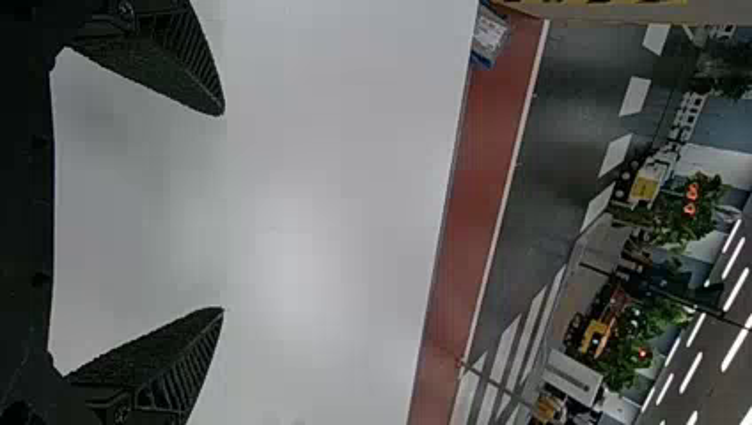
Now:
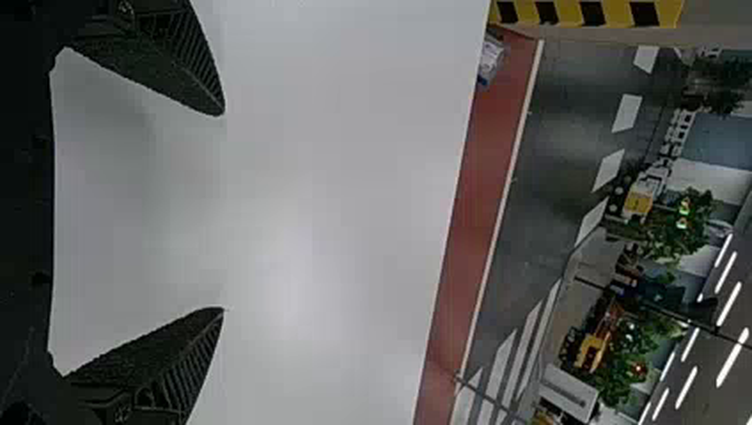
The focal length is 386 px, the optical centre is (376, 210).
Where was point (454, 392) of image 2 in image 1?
[458, 375]
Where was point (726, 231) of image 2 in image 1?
[734, 216]
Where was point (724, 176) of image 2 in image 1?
[734, 161]
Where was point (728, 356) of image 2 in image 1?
[733, 342]
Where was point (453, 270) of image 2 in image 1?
[456, 255]
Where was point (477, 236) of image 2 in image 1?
[481, 221]
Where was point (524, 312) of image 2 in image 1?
[528, 298]
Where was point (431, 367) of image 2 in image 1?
[434, 351]
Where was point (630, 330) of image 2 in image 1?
[635, 316]
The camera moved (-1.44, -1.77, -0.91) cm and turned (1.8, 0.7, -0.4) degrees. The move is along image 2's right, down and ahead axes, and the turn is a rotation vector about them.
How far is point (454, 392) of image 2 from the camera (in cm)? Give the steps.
Match in image 1: (458, 375)
Lens distortion: small
Without the rotation = (458, 375) rotated by (-1.8, -0.7, 0.4) degrees = (453, 390)
Disparity in y = 390 - 392 = -2 px, too small to triangulate
Depth: about 361.9 cm
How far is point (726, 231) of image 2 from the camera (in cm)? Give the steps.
Match in image 1: (734, 216)
Lens distortion: small
Without the rotation = (734, 216) rotated by (-1.8, -0.7, 0.4) degrees = (726, 230)
Disparity in y = 230 - 231 = -1 px, too small to triangulate
Depth: about 944.9 cm
